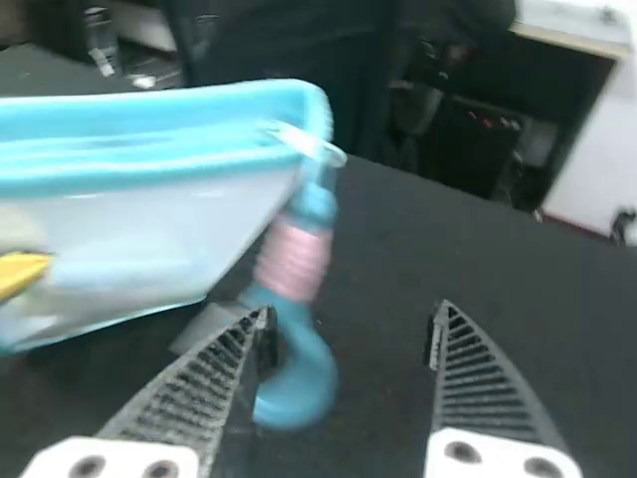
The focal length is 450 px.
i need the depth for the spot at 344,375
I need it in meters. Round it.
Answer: 0.28
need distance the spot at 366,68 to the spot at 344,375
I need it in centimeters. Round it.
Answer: 56
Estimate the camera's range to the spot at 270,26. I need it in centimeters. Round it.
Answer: 67
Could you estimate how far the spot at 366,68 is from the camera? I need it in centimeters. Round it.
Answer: 71
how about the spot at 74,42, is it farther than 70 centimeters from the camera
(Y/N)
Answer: Y
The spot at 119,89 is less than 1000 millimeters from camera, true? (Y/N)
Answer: Y
